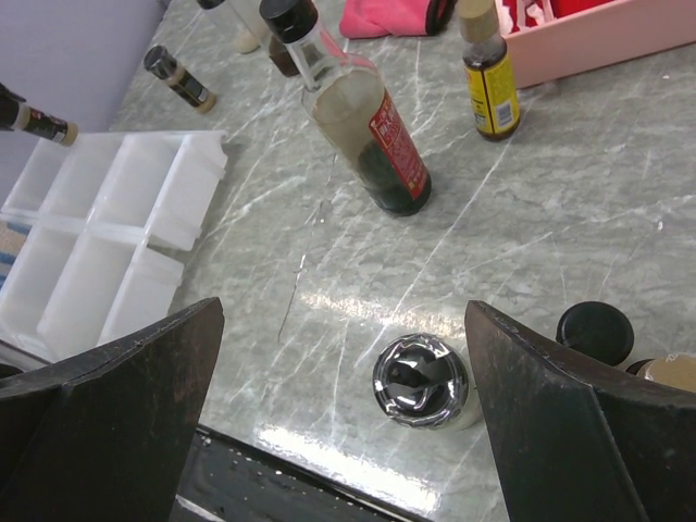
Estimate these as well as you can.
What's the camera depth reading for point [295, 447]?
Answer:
About 42 centimetres
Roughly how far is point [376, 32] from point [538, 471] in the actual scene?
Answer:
About 58 centimetres
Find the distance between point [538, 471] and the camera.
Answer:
About 9 centimetres
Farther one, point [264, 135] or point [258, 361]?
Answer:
Point [264, 135]
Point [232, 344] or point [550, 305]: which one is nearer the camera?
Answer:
Point [550, 305]
